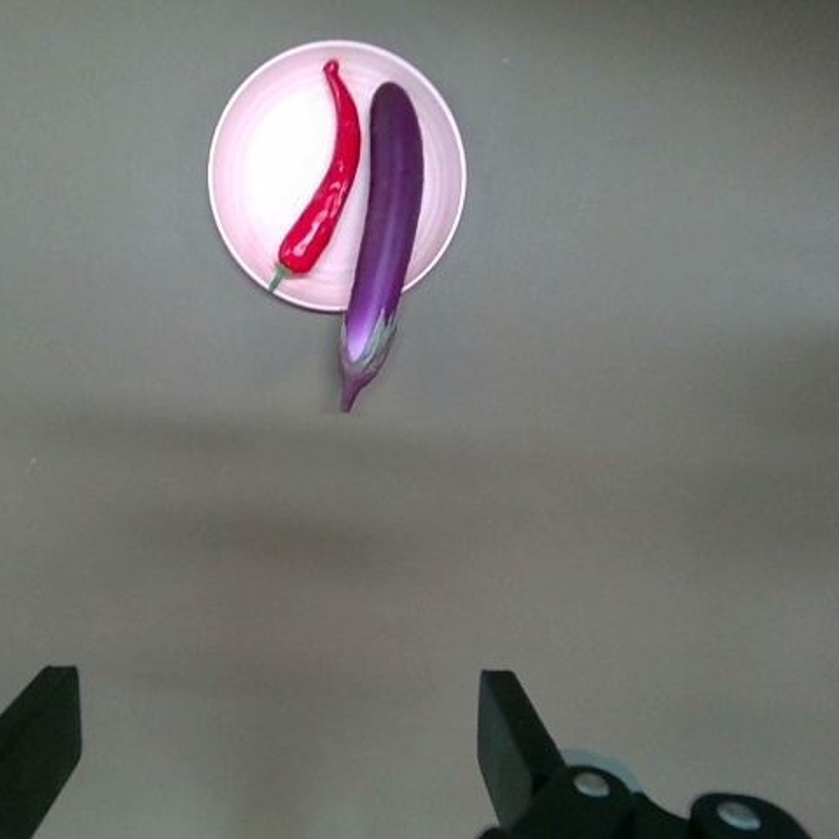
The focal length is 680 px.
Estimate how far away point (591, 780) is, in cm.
10.4
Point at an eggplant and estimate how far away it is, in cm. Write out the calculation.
Position in the image: (367, 331)
Opposite edges: (365, 384), (404, 90)
Size in pixels = √((404 - 365)² + (384 - 90)²) = 297 px
Real size ≈ 22.2 cm
Depth = focal length × real size / size in pixels = 680 × 22.2 / 297 = 50.8 cm
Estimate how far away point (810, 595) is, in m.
0.623
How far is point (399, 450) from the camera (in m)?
0.583
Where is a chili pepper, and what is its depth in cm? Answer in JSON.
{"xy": [306, 240], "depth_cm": 51.7}
